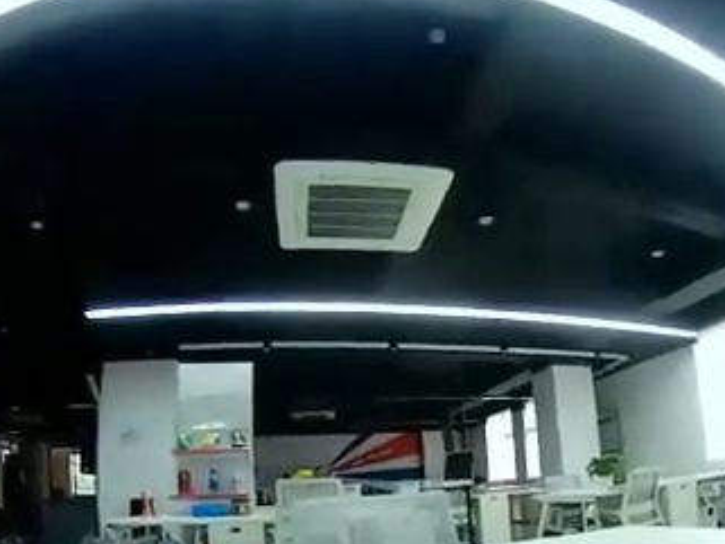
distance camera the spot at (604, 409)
About 19.6 feet
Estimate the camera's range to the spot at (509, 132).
About 8.4 feet
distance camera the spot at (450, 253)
About 12.2 feet
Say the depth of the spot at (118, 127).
About 7.7 feet
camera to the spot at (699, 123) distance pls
About 7.3 feet
